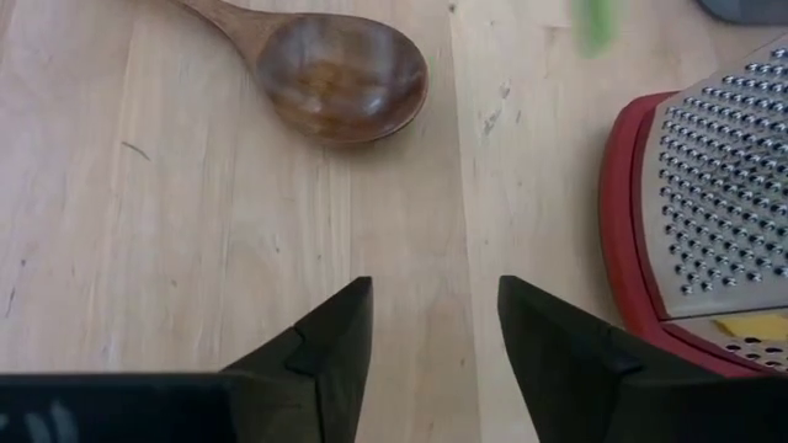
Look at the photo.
What forward advance puts the fingertips level with the wooden spoon?
Answer: approximately 0.070 m
To point the jaws dead-on at the wooden spoon, how much should they move horizontally and vertically in the end effector's frame?
Answer: 0.033 m left; 0.059 m up
